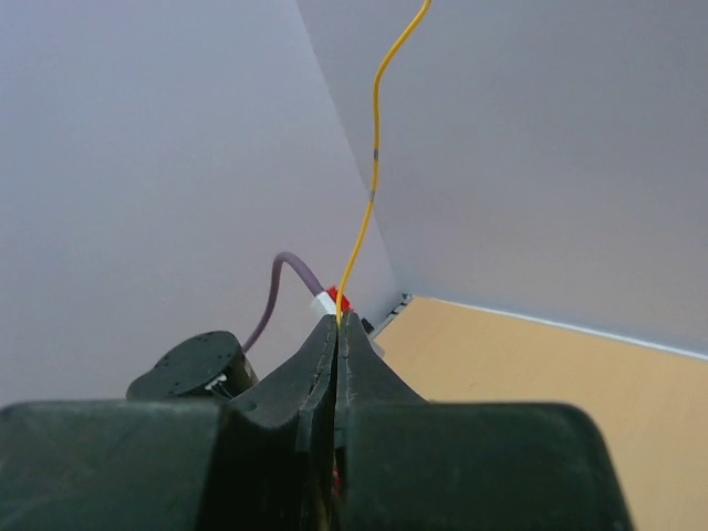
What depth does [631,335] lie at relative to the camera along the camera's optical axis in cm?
61.1

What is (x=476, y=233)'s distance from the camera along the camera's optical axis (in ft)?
2.28

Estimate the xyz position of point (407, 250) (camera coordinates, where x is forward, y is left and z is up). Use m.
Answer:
(0.826, -0.097, 0.034)

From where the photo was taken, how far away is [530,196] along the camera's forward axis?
0.59m

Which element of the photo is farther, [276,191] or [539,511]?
[276,191]

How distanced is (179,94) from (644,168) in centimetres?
55.3

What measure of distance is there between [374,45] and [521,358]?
0.50 metres

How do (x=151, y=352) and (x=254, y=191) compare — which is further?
(x=254, y=191)

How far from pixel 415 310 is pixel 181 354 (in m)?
0.62

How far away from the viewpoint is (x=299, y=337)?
73.3 centimetres

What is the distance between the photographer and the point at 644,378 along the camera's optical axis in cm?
55.5

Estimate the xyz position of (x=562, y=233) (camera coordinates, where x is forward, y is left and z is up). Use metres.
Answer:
(0.591, -0.280, 0.047)

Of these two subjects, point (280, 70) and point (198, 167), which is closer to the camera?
point (198, 167)

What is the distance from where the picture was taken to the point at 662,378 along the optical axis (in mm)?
547

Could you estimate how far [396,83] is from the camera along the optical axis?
0.63 m

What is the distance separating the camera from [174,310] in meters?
0.58
